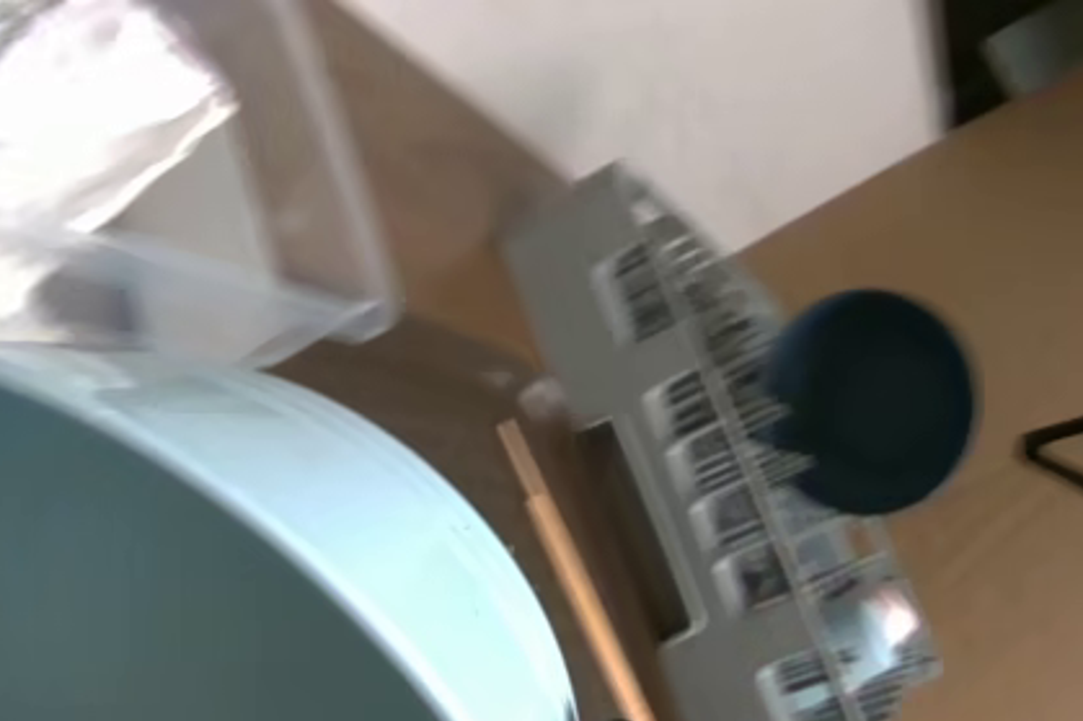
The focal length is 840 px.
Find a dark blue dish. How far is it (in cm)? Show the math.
Position in the image: (867, 365)
Endpoints: (871, 290), (871, 512)
Apparent size = 512 - 290 = 222 px
Actual size ≈ 19.6 cm
Depth = focal length · actual size / apparent size = 840 · 19.6 / 222 = 74.2 cm
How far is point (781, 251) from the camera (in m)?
1.14
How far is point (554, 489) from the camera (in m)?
0.51
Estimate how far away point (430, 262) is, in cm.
50.1
